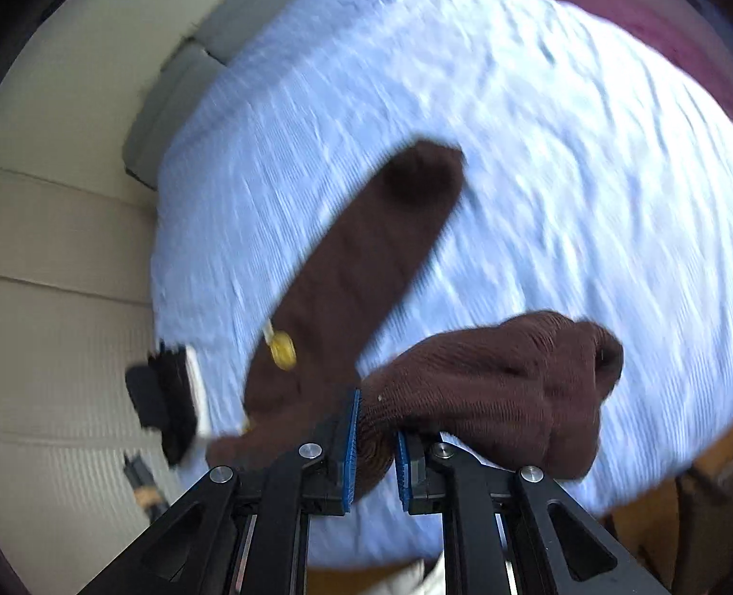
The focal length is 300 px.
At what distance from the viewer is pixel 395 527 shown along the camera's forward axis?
0.319 meters

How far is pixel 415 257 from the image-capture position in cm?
35.0

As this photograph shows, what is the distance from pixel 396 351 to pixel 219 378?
1.444 ft

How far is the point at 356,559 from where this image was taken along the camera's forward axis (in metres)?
0.351

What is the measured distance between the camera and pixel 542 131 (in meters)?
0.283

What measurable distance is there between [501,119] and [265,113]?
66.1cm

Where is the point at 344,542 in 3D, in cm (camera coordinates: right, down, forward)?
(-4.1, 39.9, 36.3)

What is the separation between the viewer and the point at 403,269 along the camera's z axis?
0.355 meters

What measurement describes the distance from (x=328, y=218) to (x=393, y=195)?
0.417ft

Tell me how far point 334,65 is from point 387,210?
512 mm

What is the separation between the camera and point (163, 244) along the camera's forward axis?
1098 mm

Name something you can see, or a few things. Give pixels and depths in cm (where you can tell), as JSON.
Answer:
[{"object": "grey headboard", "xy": [179, 105], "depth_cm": 112.6}, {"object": "cream wardrobe wall", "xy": [59, 272]}]

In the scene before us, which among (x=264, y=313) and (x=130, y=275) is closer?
(x=264, y=313)

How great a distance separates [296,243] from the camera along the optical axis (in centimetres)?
49.1

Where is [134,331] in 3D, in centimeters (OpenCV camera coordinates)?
(-143.3, 18.1, 140.8)

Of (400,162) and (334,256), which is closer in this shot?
(400,162)

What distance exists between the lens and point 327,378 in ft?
1.307

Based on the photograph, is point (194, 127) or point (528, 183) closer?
point (528, 183)
